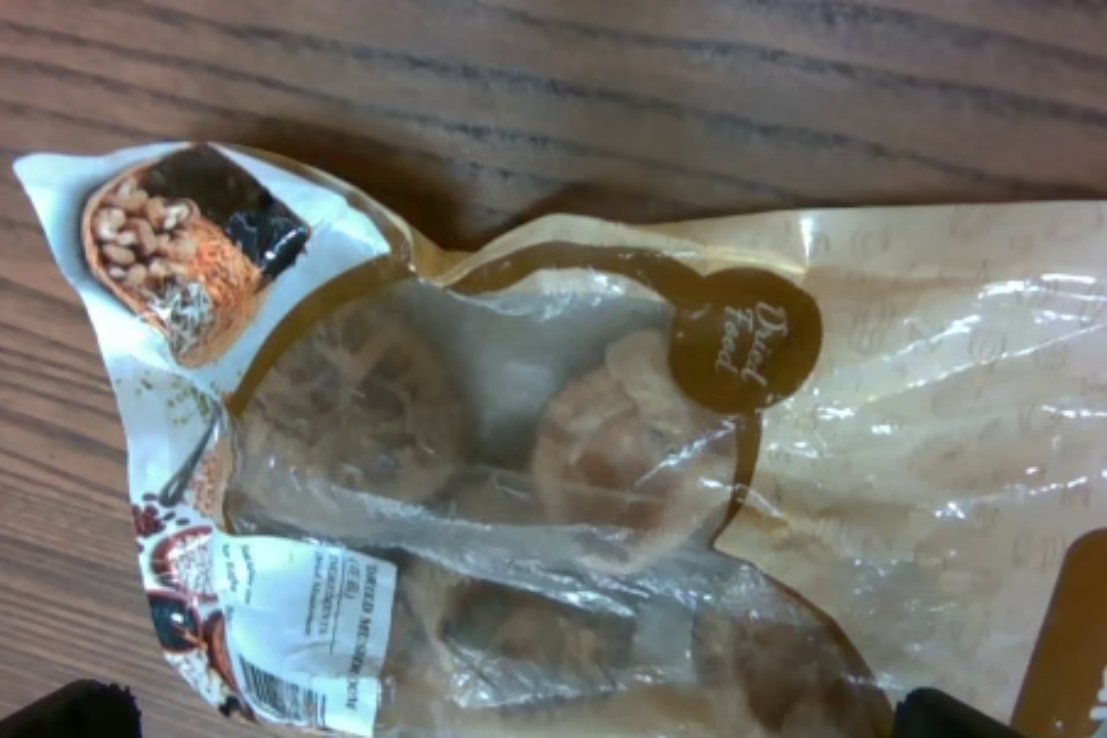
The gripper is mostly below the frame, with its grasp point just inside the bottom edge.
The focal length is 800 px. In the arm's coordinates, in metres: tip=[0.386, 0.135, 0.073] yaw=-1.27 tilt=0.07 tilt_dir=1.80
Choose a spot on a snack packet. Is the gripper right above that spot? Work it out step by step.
Snack packet: pixel (609, 492)
Where the gripper would land: (535, 518)
Offset right in the picture ≈ 0.013 m
Offset up in the picture ≈ 0.007 m
Picture right, in the arm's axes = (cos(yaw), sin(yaw)) = (cos(-1.27), sin(-1.27)) = (0.296, -0.955)
Picture up, in the arm's axes = (-sin(yaw), cos(yaw)) = (0.955, 0.296)
Move = offset right × picture right + offset up × picture up = 0.013 × (0.296, -0.955) + 0.007 × (0.955, 0.296) = (0.011, -0.010) m
Target = tip + move = (0.386, 0.135) + (0.011, -0.010) = (0.397, 0.125) m
Distance to move = √(0.011² + (-0.010)²) = 0.015 m
Lined up (within 0.02 m)? 0.015 < 0.02, so yes
